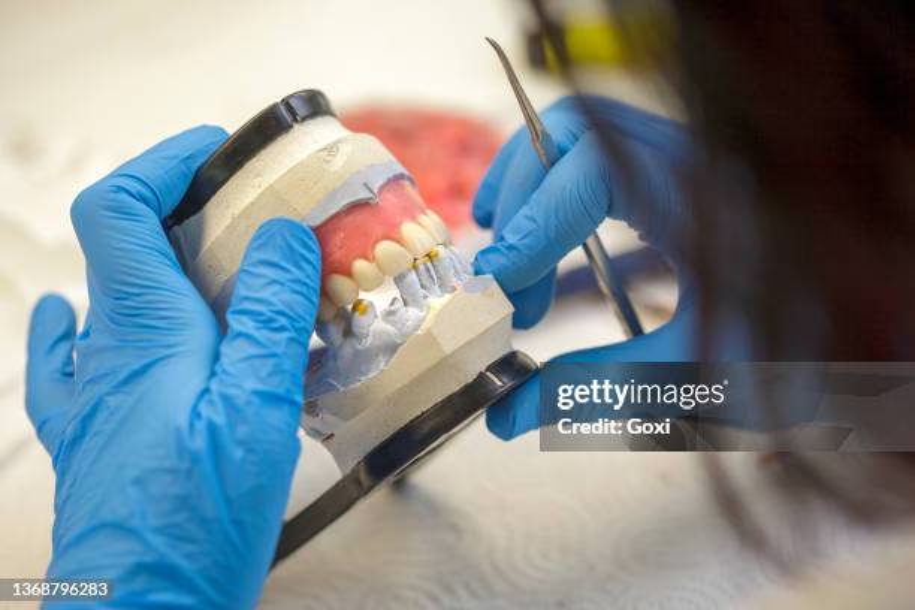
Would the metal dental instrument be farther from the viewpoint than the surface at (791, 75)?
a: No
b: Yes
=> b: Yes
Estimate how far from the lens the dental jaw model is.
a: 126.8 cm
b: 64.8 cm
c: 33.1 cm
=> c: 33.1 cm
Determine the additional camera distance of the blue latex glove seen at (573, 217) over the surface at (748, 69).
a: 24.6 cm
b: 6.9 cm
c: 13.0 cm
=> b: 6.9 cm
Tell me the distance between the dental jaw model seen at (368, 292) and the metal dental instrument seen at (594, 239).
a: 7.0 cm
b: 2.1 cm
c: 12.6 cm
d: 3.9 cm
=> a: 7.0 cm
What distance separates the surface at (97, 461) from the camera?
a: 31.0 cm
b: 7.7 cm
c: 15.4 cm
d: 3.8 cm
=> a: 31.0 cm
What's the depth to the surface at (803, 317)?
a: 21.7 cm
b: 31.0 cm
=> b: 31.0 cm
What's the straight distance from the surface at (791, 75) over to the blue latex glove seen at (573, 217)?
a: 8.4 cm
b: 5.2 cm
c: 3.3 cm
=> a: 8.4 cm
